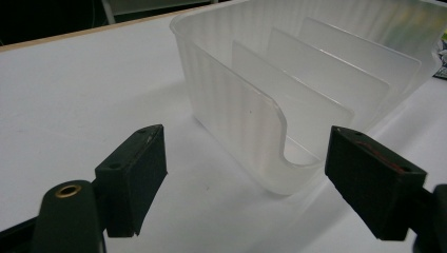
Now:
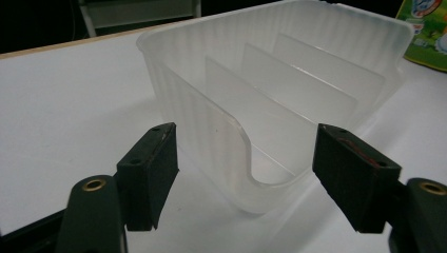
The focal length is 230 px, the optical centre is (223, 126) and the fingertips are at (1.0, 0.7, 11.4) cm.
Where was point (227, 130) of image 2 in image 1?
[262, 111]
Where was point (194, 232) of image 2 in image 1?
[222, 210]
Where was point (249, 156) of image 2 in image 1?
[283, 137]
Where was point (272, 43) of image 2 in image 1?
[298, 27]
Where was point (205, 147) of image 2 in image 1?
[234, 128]
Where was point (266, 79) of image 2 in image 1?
[292, 64]
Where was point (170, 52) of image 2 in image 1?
[199, 35]
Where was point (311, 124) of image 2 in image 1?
[340, 109]
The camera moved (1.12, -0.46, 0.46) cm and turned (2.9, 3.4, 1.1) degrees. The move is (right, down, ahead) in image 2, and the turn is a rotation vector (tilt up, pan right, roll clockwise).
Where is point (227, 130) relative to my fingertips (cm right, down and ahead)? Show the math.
Match in image 1: (262, 111)
Lens distortion: small
Corrected for the turn = (262, 111) rotated by (-2.9, -3.4, -1.1) degrees = (248, 122)
Disparity in x = 248 − 227 = 21 px
Pixels from centre = 248 − 223 = 25 px
Depth = (focal length × move right − pixels from centre × move ahead) / disparity = (230 × 1.12 − 25 × 0.46) / 21 = (257.6 − 11.5) / 21 = 246.1 / 21 = 11.7 cm
Right of the camera = (x − centre x) × depth / focal length = (227 − 223) × 11.7 / 230 = 0.2 cm
Down from the camera = (y − centre y) × depth / focal length = (130 − 126) × 11.7 / 230 = 0.2 cm
Offset = (right, down, depth) − fingertips = (0.2, 0.2, 11.7) − (1.0, 0.7, 11.4) = (-0.8, -0.5, 0.3) cm
If I closed now, would that point be between the fingertips? yes
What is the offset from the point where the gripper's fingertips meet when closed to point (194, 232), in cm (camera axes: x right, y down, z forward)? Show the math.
Match in image 1: (222, 210)
Lens distortion: small
Corrected for the turn = (222, 210) rotated by (-2.9, -3.4, -1.1) degrees = (210, 224)
Disparity in x = 210 − 194 = 16 px
Pixels from centre = 210 − 223 = -13 px
Depth = (focal length × move right − pixels from centre × move ahead) / disparity = (230 × 1.12 − (-13) × 0.46) / 16 = (257.6 − (-5.98)) / 16 = 263.58 / 16 = 16.5 cm
Right of the camera = (x − centre x) × depth / focal length = (194 − 223) × 16.5 / 230 = -2.1 cm
Down from the camera = (y − centre y) × depth / focal length = (232 − 126) × 16.5 / 230 = 7.6 cm
Offset = (right, down, depth) − fingertips = (-2.1, 7.6, 16.5) − (1.0, 0.7, 11.4) = (-3.1, 6.9, 5.1) cm
If I closed now, would that point be between the fingertips? no
